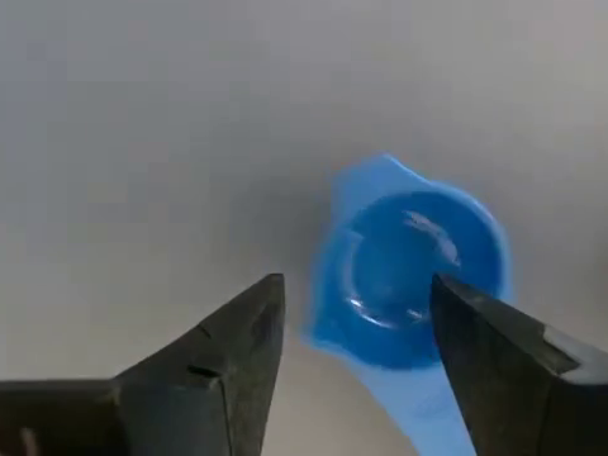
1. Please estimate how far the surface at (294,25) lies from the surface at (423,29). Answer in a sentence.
It comes to 4.0 centimeters.
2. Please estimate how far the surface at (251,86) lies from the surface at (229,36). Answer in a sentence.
It comes to 1.6 centimeters.
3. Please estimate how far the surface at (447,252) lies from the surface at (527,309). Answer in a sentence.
It comes to 4.2 centimeters.
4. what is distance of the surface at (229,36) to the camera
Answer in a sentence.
The depth is 12.7 centimeters.
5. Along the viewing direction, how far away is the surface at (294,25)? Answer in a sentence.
The camera is 12.7 centimeters from the surface at (294,25).
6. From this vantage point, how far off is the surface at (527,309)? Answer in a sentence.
It's roughly 14.5 centimeters from the lens.
